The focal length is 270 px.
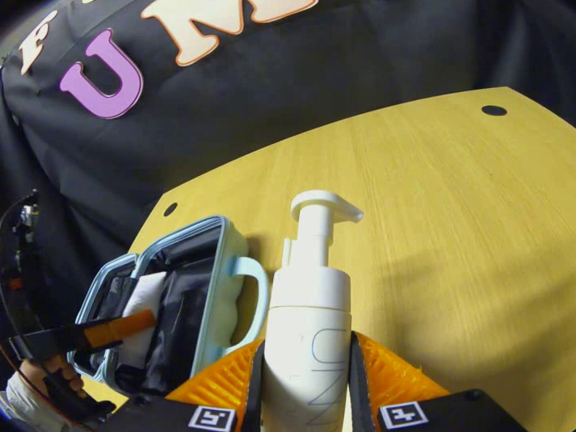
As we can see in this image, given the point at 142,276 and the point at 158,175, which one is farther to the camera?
the point at 158,175

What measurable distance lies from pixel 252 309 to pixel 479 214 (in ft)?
1.101

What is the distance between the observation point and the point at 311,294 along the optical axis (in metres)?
0.118

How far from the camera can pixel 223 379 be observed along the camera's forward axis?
89mm

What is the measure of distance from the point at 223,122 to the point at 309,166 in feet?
1.047

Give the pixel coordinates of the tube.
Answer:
(148, 293)

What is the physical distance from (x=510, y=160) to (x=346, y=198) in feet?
0.936

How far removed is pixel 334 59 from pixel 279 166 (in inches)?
13.30

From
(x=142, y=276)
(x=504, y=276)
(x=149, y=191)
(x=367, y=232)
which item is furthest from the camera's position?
(x=149, y=191)

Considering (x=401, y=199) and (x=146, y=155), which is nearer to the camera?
(x=401, y=199)

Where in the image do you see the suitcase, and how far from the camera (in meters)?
(221, 274), 0.325 meters

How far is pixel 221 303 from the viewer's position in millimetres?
304

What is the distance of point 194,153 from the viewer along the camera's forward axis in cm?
75.0

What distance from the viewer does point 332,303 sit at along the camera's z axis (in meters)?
0.117

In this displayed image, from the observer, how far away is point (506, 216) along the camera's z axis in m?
0.235

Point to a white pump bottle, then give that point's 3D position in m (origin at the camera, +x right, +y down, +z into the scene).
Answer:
(309,325), at (0.009, 0.057, 0.110)

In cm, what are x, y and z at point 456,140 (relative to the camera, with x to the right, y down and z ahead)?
(29.4, -15.9, 37.3)

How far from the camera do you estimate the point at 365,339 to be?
4.79 inches

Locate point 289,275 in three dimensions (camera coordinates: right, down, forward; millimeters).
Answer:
(1, 34, 127)

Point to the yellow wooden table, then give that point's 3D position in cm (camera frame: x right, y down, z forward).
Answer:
(476, 234), at (22.0, 2.1, 24.6)

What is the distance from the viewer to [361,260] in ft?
1.019
